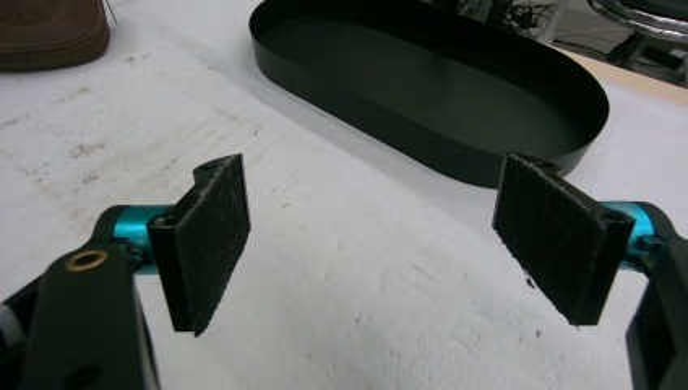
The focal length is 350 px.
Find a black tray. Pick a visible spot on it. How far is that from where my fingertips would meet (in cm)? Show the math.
Where the fingertips would meet: pixel (371, 215), depth: about 11.2 cm
Black tray: pixel (464, 93), depth: about 29.1 cm
Ahead = object depth - fingertip depth = 29.1 - 11.2 = 17.9 cm
Right of the fingertips: about 9.2 cm
Down from the fingertips: about -9.0 cm
Total distance = sqrt(ahead^2 + right^2 + down^2) = sqrt(17.9^2 + 9.2^2 + (-9.0)^2) = 22.0 cm
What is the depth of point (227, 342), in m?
0.163
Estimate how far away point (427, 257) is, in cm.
19.3
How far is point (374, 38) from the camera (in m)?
0.344
